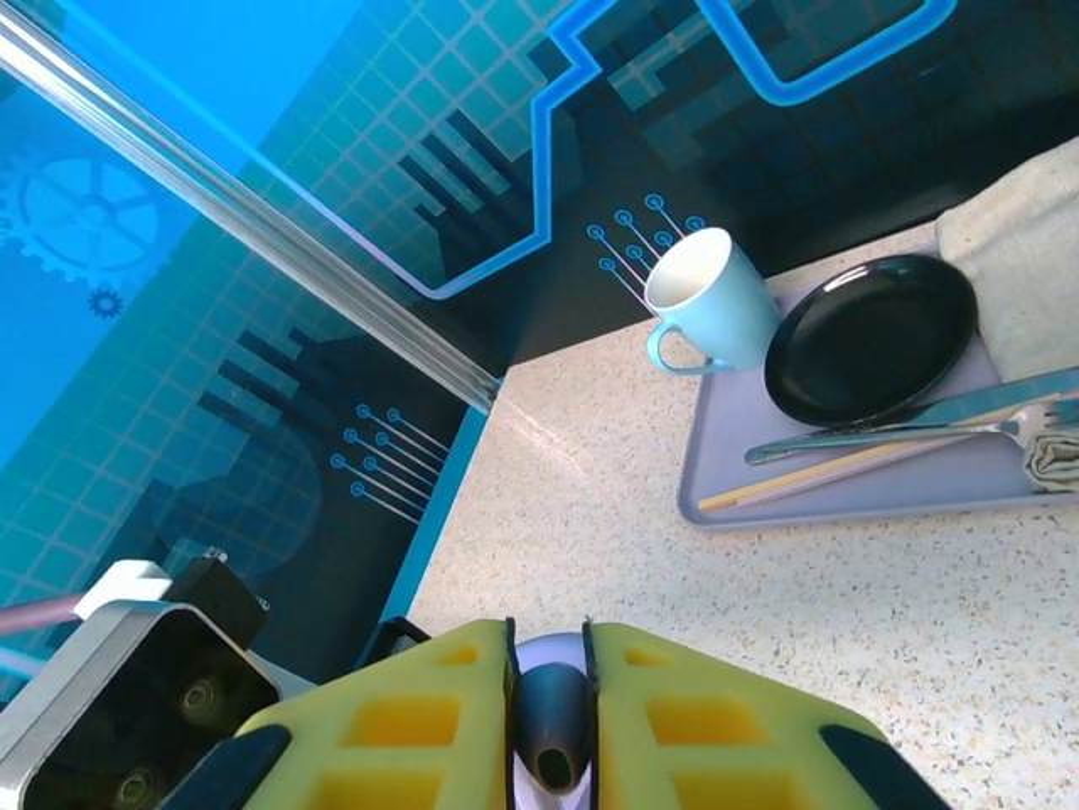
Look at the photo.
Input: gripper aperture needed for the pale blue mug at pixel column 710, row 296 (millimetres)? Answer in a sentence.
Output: The pale blue mug at pixel column 710, row 296 has a width of 94 mm.
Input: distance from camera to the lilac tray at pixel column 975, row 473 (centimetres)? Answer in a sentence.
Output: The depth of the lilac tray at pixel column 975, row 473 is 38.3 cm.
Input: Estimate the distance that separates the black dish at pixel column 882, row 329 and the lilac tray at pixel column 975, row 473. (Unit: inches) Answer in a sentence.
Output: The distance of the black dish at pixel column 882, row 329 from the lilac tray at pixel column 975, row 473 is about 5.2 in.
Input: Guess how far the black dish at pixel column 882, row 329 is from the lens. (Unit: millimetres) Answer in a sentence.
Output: The camera is separated from the black dish at pixel column 882, row 329 by 475 mm.
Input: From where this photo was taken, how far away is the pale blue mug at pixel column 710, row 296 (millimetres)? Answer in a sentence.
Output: From where the picture was taken, the pale blue mug at pixel column 710, row 296 is about 501 mm away.
